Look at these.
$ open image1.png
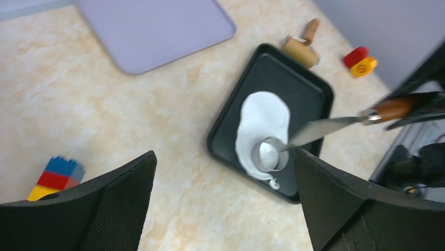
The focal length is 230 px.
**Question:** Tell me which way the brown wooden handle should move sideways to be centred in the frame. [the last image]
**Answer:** Left

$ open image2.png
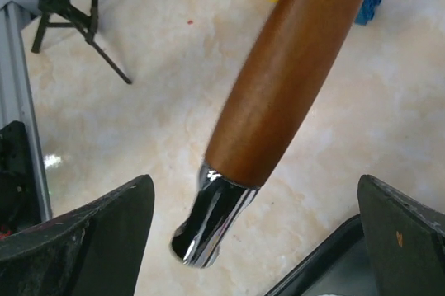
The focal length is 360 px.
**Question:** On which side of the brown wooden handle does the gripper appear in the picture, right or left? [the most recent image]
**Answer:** Left

